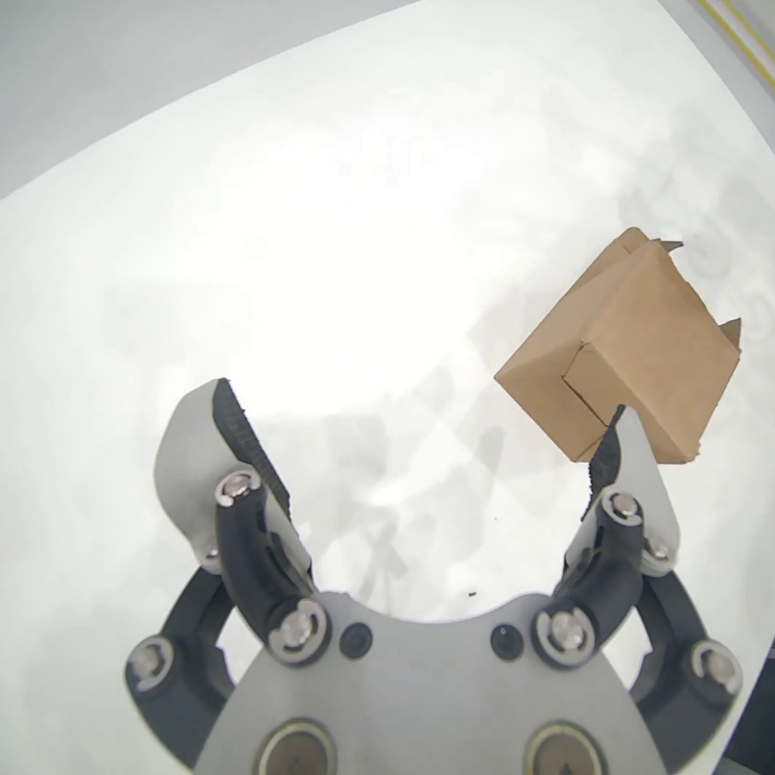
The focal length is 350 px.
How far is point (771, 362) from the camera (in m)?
0.33
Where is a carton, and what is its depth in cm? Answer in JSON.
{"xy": [632, 361], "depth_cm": 15.5}
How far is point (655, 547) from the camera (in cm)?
8.0
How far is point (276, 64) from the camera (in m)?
0.21
